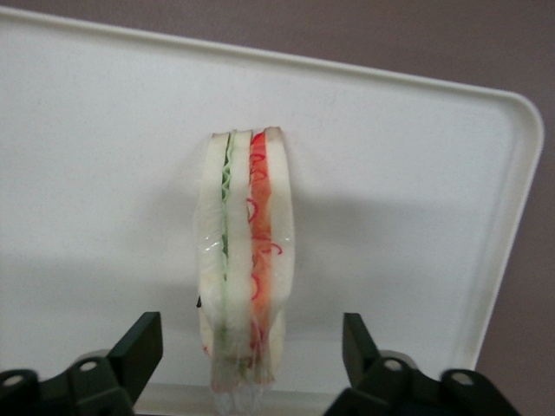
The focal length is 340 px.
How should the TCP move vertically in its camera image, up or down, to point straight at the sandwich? up
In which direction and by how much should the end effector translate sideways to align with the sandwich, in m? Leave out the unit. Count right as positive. -0.005
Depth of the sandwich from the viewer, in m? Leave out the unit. 0.161
